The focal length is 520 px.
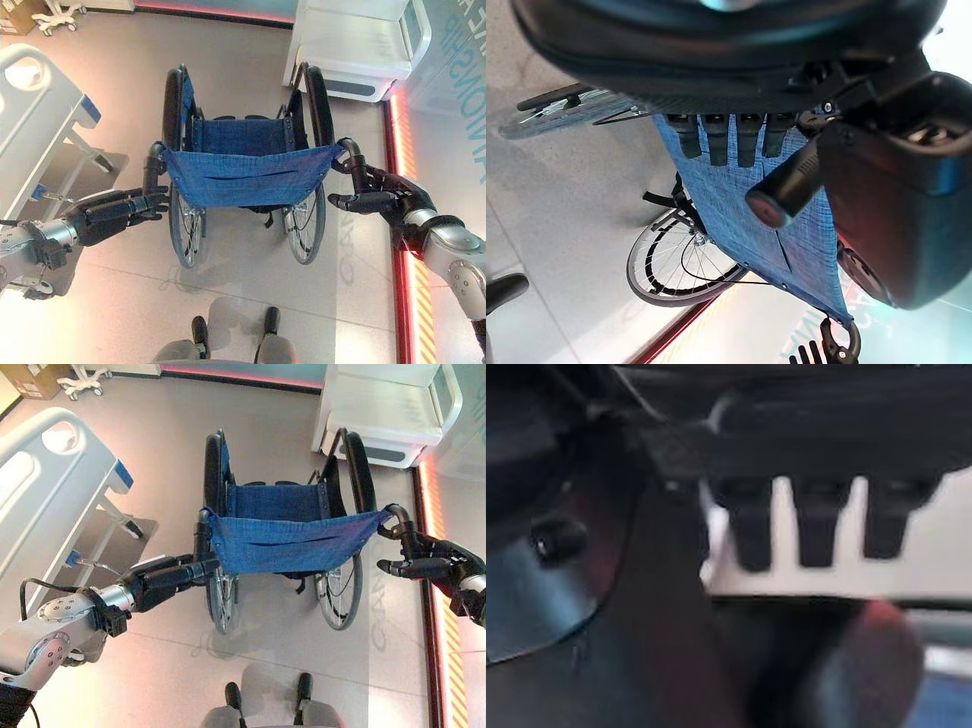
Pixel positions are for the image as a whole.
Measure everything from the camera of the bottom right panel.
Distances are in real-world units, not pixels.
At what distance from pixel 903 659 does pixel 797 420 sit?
6.4cm

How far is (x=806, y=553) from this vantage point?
0.146 metres

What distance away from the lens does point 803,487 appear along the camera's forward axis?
113 millimetres

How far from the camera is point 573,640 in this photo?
0.177 ft

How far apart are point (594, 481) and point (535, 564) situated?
1.2 cm

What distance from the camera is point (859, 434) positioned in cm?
7.1

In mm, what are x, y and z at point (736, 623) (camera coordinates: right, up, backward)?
(1, -15, -103)

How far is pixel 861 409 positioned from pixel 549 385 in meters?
0.034

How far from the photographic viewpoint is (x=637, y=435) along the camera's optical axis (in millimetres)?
69

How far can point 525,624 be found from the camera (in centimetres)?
5.3

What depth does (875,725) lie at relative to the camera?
98mm

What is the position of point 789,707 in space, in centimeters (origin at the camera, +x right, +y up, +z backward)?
(1.1, -2.9, -9.0)

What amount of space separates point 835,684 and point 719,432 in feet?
0.160

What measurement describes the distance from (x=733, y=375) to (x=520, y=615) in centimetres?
3.2

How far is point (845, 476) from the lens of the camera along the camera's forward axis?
0.092m

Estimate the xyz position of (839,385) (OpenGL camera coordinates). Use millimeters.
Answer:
(12, 16, -58)

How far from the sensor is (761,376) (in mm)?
57

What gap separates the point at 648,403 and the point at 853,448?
3.0 centimetres
